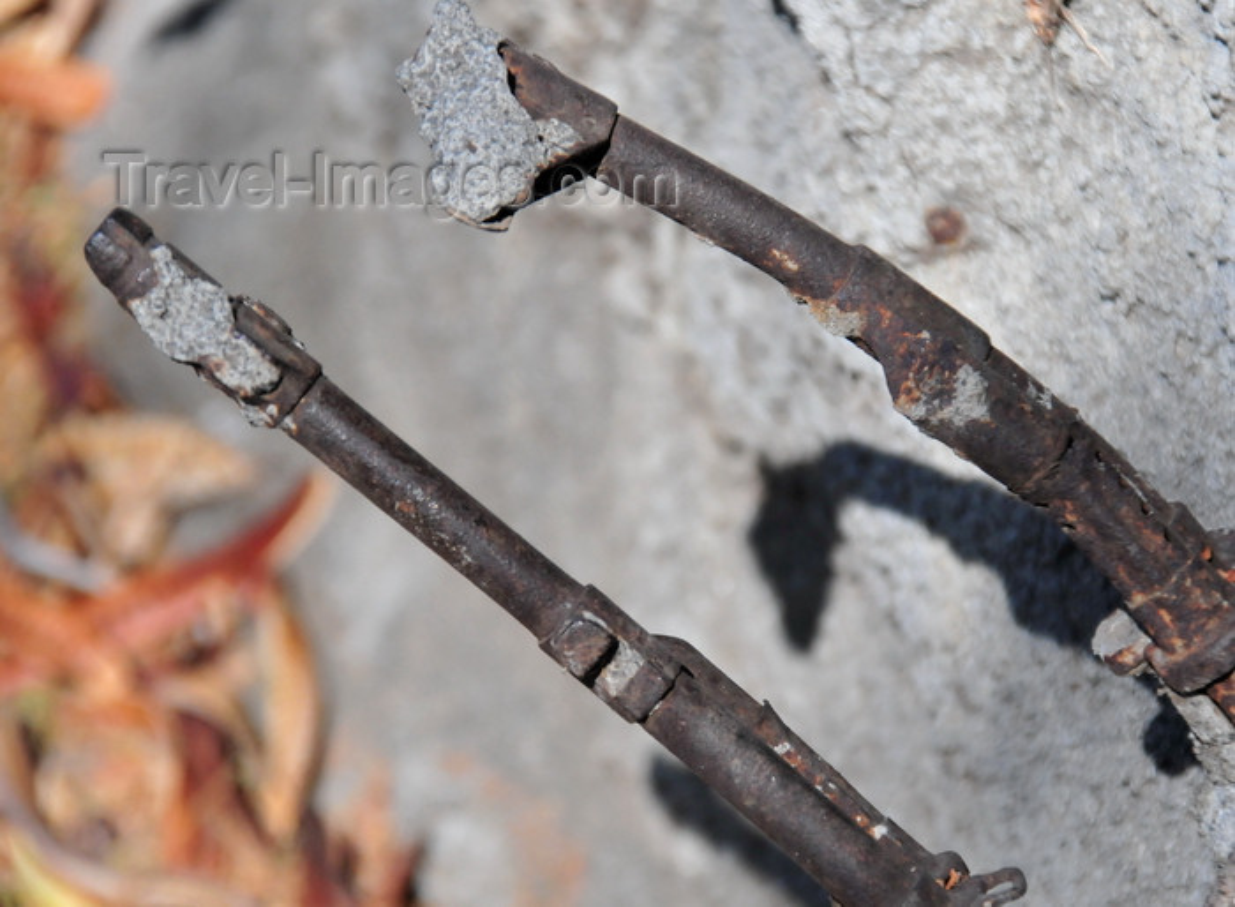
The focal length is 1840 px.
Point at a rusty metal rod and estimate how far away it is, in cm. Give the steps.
Location: (927, 376)
Edge pixels: (503, 43), (1234, 625)
Size in the image = sqrt((1234 - 503)**2 + (625 - 43)**2) = 934 px
Real size ~ 23.8 cm
Depth = focal length * real size / size in the image = 1840 * 23.8 / 934 = 46.9 cm
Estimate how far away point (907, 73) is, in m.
0.56
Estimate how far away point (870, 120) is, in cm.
58.6
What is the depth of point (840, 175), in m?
0.61
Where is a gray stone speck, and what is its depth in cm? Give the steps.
Location: (200, 327)
Edge pixels: (150, 254), (267, 389)
Size in the image = sqrt((267 - 150)**2 + (389 - 254)**2) = 179 px
Real size ~ 4.5 cm
Depth = focal length * real size / size in the image = 1840 * 4.5 / 179 = 46.3 cm
